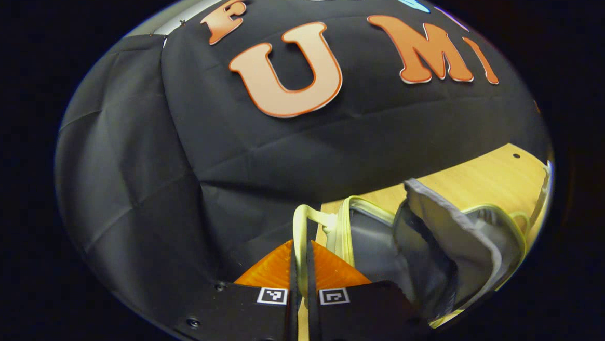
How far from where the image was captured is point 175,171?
0.498 metres

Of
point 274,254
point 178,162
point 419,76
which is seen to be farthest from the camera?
point 178,162

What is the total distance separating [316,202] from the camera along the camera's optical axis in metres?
0.612

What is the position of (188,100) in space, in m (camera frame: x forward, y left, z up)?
(0.474, 0.435, 0.311)

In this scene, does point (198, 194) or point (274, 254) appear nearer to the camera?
point (274, 254)

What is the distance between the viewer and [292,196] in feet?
1.995

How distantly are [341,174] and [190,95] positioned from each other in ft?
2.169

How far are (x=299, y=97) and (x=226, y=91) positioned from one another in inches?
9.96

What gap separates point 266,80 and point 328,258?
524 millimetres

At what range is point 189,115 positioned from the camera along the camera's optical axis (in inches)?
19.66

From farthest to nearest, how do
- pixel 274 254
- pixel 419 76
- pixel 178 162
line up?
pixel 178 162
pixel 419 76
pixel 274 254

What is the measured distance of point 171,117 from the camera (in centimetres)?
50.0

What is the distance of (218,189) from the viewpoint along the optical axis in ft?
2.030

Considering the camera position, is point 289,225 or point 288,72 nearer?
point 288,72

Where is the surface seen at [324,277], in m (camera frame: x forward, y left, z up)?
(0.082, -0.014, -0.074)

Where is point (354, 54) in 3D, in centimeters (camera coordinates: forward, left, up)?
(36.6, -15.7, 39.9)

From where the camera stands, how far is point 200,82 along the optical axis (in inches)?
17.53

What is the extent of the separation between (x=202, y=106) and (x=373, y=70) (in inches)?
23.34

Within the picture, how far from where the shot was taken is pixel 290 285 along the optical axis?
2.88 inches

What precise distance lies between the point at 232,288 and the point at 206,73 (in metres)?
0.675

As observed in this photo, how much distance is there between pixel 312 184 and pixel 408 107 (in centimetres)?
44.9

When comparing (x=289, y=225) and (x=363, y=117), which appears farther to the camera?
(x=289, y=225)

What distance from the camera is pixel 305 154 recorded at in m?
0.533
